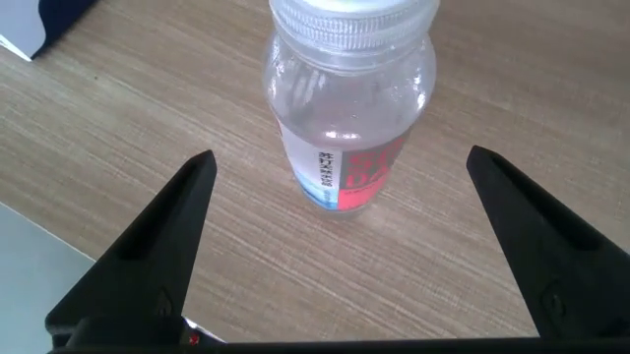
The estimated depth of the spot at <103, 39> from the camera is 309 millimetres.
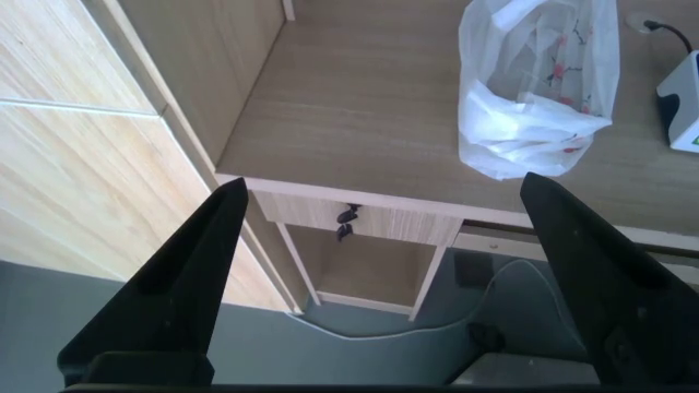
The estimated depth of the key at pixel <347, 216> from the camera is 479 millimetres.
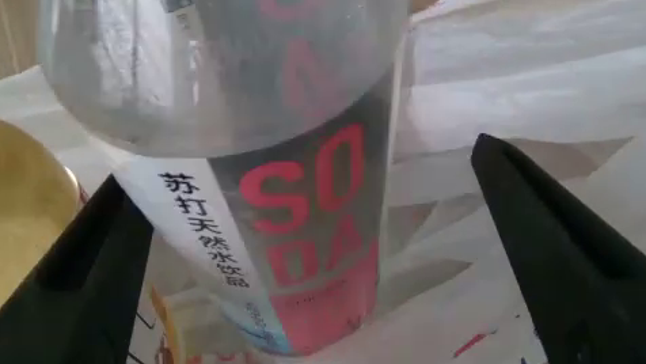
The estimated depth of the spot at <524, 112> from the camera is 221 millimetres.
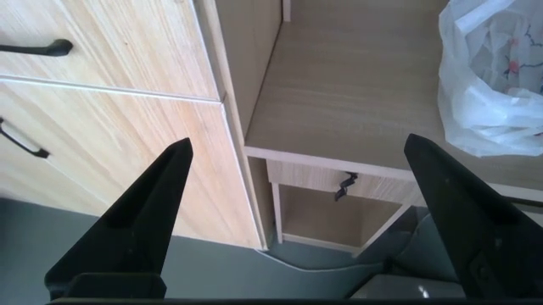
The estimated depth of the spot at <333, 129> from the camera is 449 millimetres.
